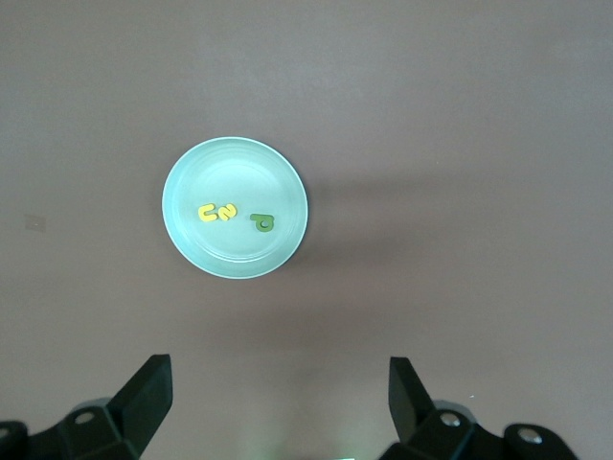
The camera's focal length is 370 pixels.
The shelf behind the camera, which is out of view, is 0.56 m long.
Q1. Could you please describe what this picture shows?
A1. A round light turquoise plate holding two yellow letter-shaped pieces and one green one sits on a plain greyish surface, with two dark gripper fingers at the bottom edge.

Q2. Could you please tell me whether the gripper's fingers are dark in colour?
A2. Yes, the gripper's fingers are dark.

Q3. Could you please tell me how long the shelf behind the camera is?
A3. It is 0.56 m long.

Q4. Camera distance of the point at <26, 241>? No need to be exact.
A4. 55 cm

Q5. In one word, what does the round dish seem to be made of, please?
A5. Plastic

